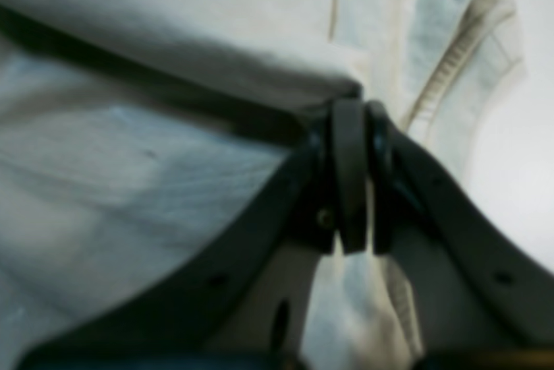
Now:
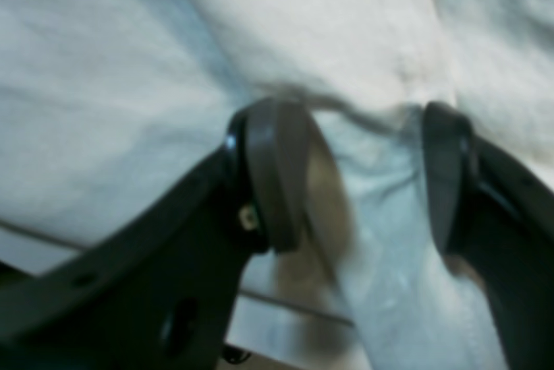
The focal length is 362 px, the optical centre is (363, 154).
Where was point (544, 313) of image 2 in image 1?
on the gripper
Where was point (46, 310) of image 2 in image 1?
on the gripper
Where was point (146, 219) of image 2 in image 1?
on the gripper
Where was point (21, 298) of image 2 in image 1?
on the gripper
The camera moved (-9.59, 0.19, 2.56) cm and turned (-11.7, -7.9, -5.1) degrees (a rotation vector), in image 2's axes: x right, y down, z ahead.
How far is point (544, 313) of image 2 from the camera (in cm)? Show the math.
In image 1: it moves with the camera, so can't triangulate
Depth by eye: about 6.6 cm
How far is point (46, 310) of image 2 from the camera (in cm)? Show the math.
In image 1: it moves with the camera, so can't triangulate
Depth by eye: about 4.7 cm
